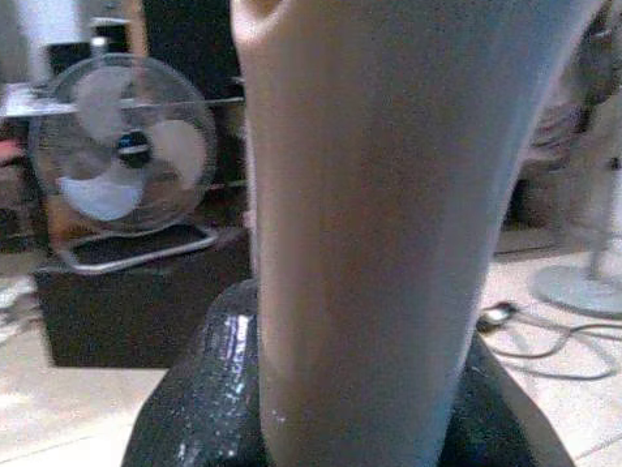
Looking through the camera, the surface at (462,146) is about 6.3 centimeters away.
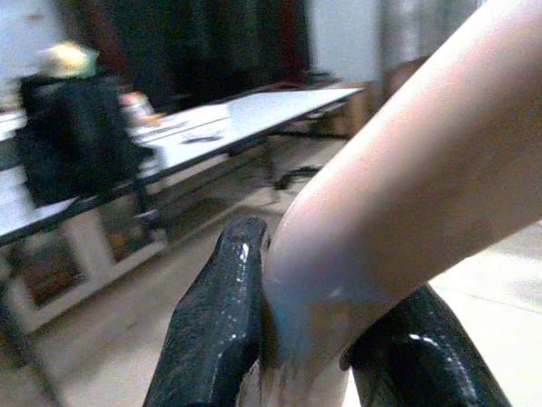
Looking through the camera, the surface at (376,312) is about 6.2 centimeters away.
